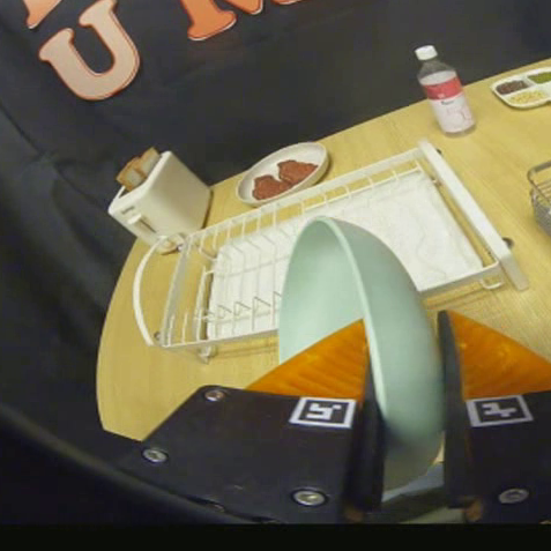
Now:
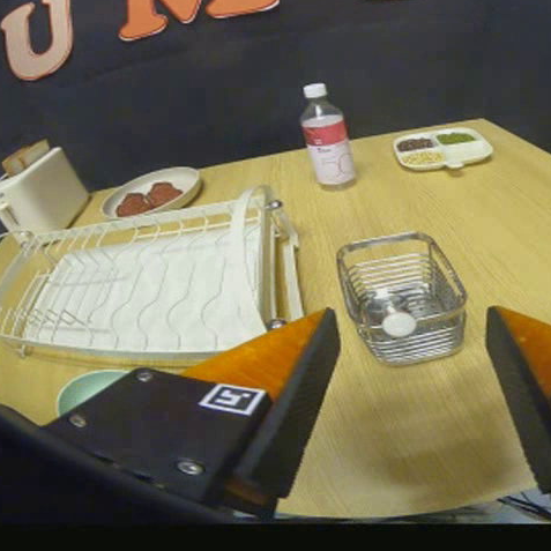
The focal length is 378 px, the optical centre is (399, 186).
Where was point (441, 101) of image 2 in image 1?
[518, 47]
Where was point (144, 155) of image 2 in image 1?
[257, 142]
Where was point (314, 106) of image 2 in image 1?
[427, 66]
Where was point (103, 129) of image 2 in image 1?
[202, 127]
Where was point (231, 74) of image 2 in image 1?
[318, 54]
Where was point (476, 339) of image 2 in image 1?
out of view
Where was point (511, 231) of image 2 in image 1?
out of view
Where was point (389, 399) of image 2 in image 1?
out of view
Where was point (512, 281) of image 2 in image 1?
out of view
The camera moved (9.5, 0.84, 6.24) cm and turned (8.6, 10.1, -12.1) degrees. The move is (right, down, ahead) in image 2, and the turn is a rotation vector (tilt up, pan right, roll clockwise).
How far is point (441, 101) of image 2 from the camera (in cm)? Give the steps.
Same point in image 1: (518, 47)
Lens distortion: too large to triangulate
Estimated depth ≈ 80.4 cm
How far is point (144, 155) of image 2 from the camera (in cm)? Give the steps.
Same point in image 1: (257, 142)
Lens distortion: too large to triangulate
Estimated depth ≈ 69.1 cm
